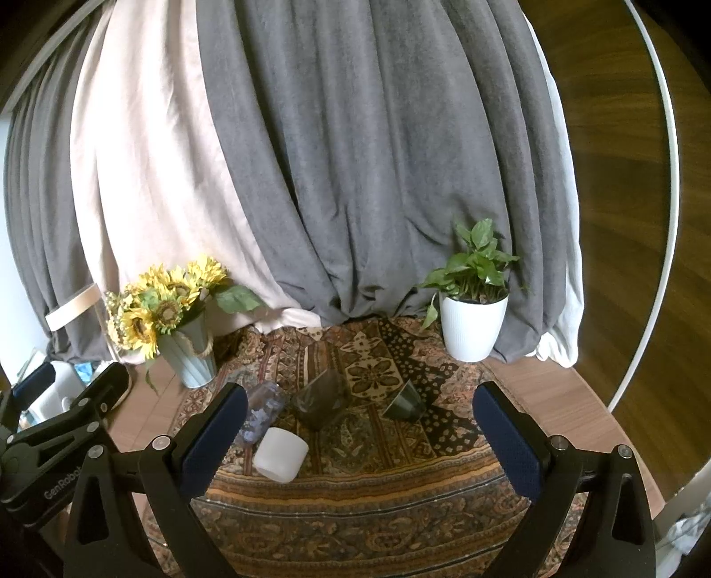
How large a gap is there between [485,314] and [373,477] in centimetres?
32.9

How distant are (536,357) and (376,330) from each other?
393 millimetres

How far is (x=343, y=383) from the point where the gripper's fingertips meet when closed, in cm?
41.2

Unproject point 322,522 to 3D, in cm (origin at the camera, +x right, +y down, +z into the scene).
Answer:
(-4.8, 28.5, 27.3)

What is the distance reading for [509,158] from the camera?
0.364 m

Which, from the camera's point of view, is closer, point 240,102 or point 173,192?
point 240,102

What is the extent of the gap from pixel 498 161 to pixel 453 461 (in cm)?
50.3

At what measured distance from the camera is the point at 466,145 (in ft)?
1.290

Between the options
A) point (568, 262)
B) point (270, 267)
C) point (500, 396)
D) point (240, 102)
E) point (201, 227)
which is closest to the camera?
point (500, 396)

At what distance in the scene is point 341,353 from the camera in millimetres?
615

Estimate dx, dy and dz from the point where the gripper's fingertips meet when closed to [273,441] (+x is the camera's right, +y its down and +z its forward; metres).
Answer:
(-0.121, 0.155, 0.209)

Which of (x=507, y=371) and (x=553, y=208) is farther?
(x=507, y=371)

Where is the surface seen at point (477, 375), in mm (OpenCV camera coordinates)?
(233, 141, 495)

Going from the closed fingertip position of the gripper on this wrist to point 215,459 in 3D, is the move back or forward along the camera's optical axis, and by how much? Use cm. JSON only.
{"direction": "back", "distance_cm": 5.4}

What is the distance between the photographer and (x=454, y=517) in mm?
258

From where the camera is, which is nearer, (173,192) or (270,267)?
(173,192)

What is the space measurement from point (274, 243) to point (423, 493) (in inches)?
20.35

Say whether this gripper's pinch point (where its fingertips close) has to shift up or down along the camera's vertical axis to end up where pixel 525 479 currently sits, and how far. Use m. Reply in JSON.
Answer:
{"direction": "down", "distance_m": 0.017}

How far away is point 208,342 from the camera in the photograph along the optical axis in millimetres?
519

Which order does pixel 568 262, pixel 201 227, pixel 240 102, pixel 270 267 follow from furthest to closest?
pixel 270 267 → pixel 201 227 → pixel 568 262 → pixel 240 102

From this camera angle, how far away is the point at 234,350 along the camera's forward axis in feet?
2.135

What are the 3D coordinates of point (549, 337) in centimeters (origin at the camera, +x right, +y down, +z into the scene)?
(41.8, 7.1, 49.2)

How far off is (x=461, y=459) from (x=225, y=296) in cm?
53.2

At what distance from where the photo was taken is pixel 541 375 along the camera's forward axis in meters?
0.461

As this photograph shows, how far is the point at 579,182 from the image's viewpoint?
0.355 m

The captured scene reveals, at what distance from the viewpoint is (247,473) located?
344 millimetres

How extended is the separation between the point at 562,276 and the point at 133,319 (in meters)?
0.794
